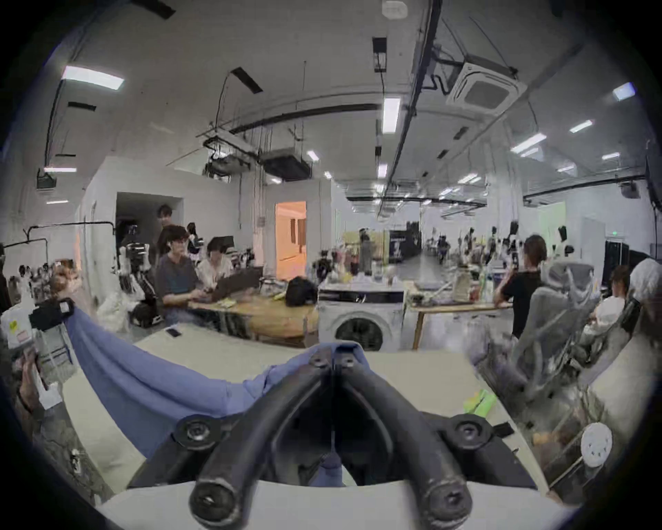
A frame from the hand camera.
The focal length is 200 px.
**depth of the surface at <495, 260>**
Looks like 383 centimeters.

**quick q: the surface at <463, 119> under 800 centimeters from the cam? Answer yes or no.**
yes

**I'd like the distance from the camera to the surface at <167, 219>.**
I'd estimate 389 centimeters.

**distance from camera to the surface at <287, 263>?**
Approximately 651 centimeters.

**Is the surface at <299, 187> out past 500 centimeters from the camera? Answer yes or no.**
yes

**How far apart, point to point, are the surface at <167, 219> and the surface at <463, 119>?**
Just about 932 centimeters.

